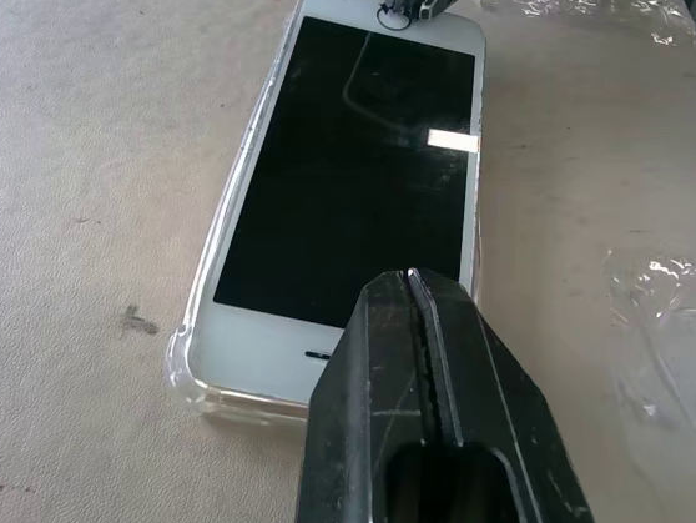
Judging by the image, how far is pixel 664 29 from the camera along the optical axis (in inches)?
7.52

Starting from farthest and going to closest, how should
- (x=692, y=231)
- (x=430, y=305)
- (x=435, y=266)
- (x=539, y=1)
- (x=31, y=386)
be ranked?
(x=539, y=1) → (x=692, y=231) → (x=435, y=266) → (x=31, y=386) → (x=430, y=305)

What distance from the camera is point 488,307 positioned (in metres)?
0.12

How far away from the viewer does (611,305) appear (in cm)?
12.3

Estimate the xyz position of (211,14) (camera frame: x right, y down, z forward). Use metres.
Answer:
(-0.044, -0.080, 0.159)

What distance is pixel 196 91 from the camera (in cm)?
14.1

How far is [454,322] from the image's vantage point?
7.0 cm

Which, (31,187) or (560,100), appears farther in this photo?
(560,100)

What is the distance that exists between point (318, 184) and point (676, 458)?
0.10m

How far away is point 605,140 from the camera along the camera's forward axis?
154 millimetres

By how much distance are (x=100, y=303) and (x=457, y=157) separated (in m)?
0.10

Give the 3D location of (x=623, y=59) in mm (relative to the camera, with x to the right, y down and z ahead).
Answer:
(101, -75, 177)

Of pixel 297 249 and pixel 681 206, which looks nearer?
pixel 297 249

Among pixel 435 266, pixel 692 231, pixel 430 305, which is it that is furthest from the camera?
pixel 692 231

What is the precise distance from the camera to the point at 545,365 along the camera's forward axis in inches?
4.44

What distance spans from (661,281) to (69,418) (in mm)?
144

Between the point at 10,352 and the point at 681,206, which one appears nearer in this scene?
the point at 10,352

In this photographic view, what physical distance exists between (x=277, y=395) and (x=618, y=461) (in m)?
0.07

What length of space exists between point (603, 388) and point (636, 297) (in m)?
0.03

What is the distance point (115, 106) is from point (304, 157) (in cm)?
5.5

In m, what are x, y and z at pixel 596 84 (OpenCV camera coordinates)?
(0.087, -0.062, 0.168)

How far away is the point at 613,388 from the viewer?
0.11m

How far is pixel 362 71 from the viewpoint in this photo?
14.3 centimetres
